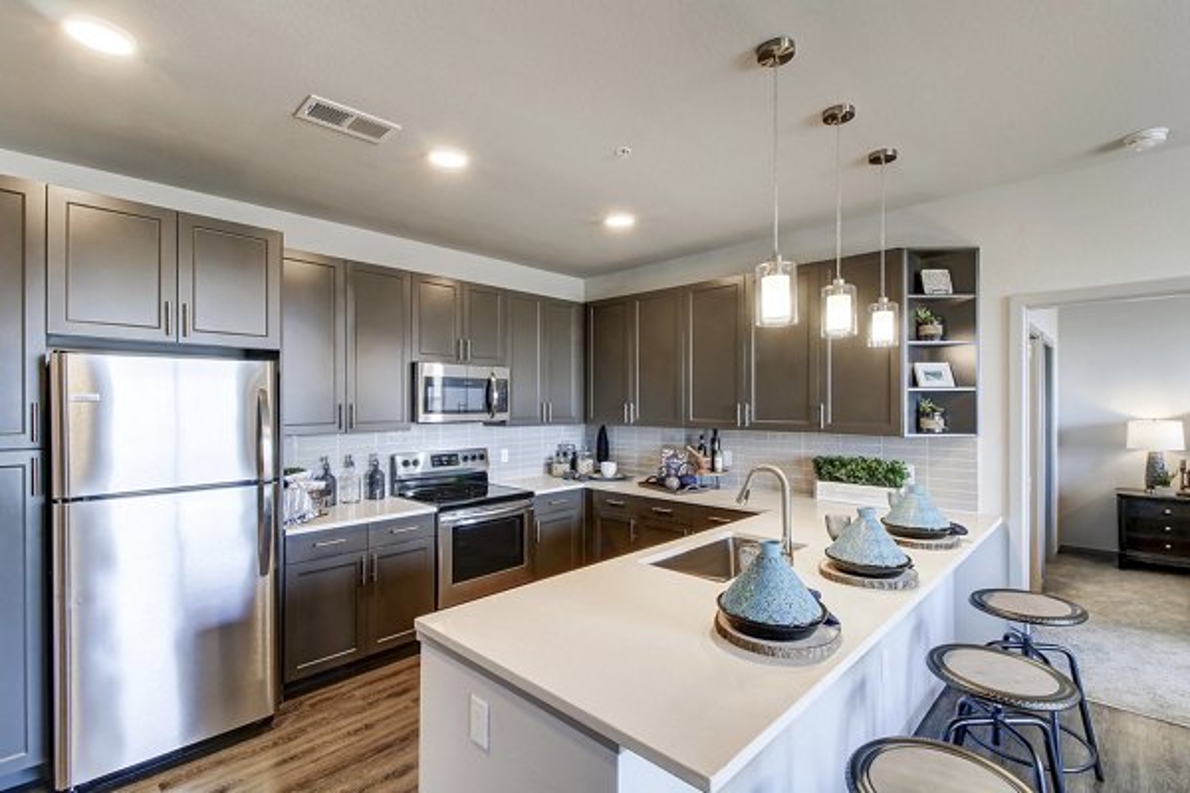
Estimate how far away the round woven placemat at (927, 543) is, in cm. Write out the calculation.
Endpoints: (895, 542), (961, 542)
Real span: about 26.7 cm
Span in pixels = 961 - 895 = 66 px
Focal length: about 570 px
Depth = focal length * real span / span in pixels = 570 * 26.7 / 66 = 230.6 cm
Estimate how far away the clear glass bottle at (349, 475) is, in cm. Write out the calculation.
Endpoints: (349, 453), (349, 503)
Real span: about 30.8 cm
Span in pixels = 503 - 453 = 50 px
Depth = focal length * real span / span in pixels = 570 * 30.8 / 50 = 351.1 cm
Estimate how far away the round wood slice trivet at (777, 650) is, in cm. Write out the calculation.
Endpoints: (716, 634), (841, 638)
Real span: about 30.2 cm
Span in pixels = sqrt((841 - 716)^2 + (638 - 634)^2) = 125 px
Depth = focal length * real span / span in pixels = 570 * 30.2 / 125 = 137.7 cm
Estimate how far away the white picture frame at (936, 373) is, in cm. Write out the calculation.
Endpoints: (913, 375), (953, 375)
Real span: about 21.9 cm
Span in pixels = 953 - 913 = 40 px
Depth = focal length * real span / span in pixels = 570 * 21.9 / 40 = 312.1 cm
